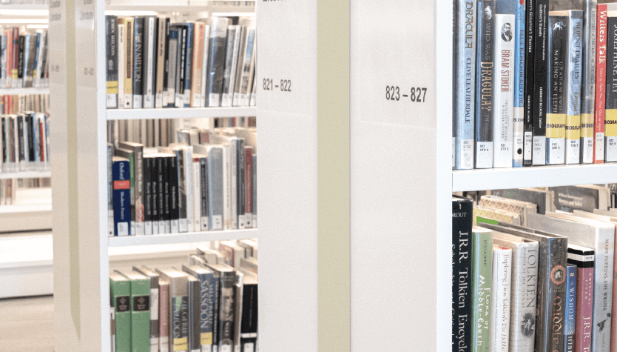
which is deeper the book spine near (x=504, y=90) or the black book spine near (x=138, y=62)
The black book spine
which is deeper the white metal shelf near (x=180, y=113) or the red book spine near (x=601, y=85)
The white metal shelf
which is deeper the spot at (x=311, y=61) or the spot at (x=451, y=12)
The spot at (x=311, y=61)
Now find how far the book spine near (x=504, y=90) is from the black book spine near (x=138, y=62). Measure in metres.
1.29 meters
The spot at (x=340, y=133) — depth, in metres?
1.76 meters
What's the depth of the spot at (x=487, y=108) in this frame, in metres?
1.58 meters
